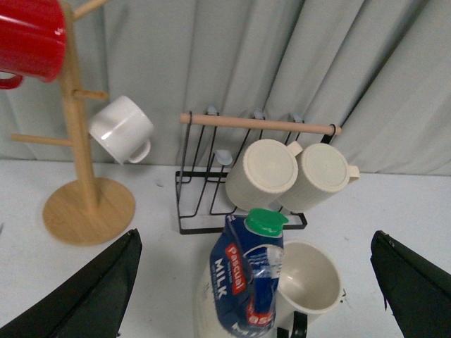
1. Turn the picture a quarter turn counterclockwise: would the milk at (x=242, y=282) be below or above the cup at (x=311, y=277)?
below
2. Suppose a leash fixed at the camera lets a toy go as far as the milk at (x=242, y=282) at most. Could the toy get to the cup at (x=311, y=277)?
no
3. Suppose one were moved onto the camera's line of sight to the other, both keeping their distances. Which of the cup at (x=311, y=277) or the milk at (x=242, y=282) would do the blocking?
the milk
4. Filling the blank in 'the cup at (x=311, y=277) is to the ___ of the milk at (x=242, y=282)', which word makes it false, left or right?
left
